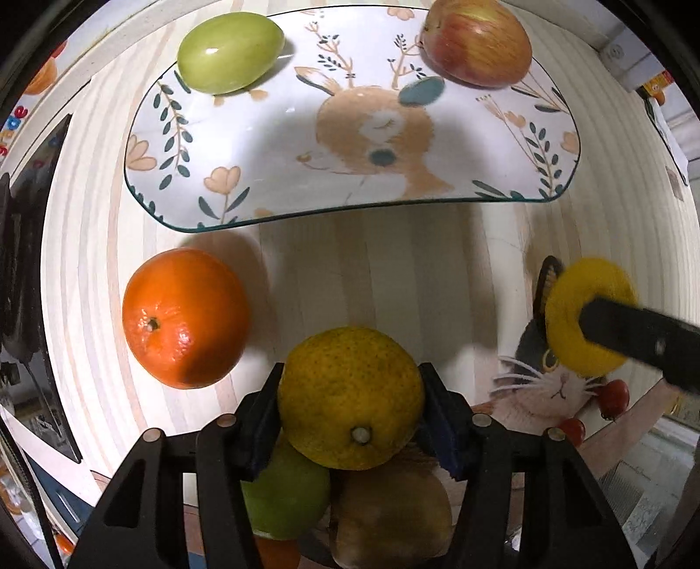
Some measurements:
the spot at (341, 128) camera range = 0.12 m
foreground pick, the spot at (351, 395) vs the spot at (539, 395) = the spot at (351, 395)
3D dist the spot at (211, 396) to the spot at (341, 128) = 0.16 m
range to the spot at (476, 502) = 0.04 m
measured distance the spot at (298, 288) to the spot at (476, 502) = 0.11 m
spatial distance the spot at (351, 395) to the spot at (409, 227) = 0.09 m
